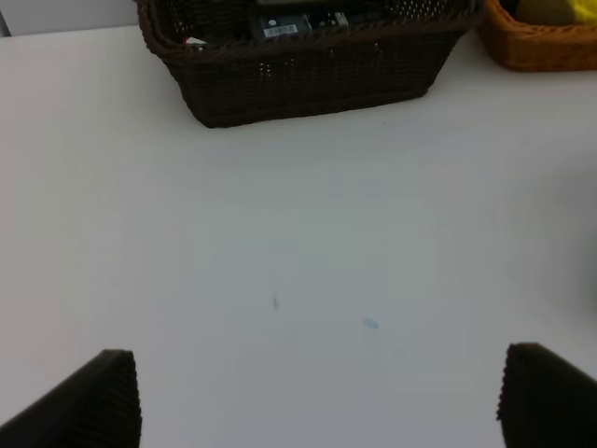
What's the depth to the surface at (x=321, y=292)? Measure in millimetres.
438
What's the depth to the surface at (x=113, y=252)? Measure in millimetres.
453
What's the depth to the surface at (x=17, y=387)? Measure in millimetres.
385
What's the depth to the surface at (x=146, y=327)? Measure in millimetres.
415
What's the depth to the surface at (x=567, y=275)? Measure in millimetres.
457
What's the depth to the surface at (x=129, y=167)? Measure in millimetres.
507
